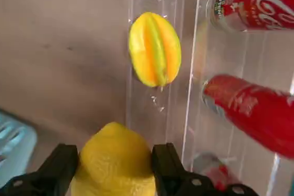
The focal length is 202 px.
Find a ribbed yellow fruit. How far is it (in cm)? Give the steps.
Position in the image: (155, 50)
Edge pixels: (155, 13), (155, 86)
Size in pixels = 86 − 13 = 73 px
Actual size ≈ 10.0 cm
Depth = focal length × actual size / size in pixels = 202 × 10.0 / 73 = 27.7 cm
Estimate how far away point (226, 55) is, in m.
0.34
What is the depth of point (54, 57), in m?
0.30
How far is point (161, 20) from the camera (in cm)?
26.6
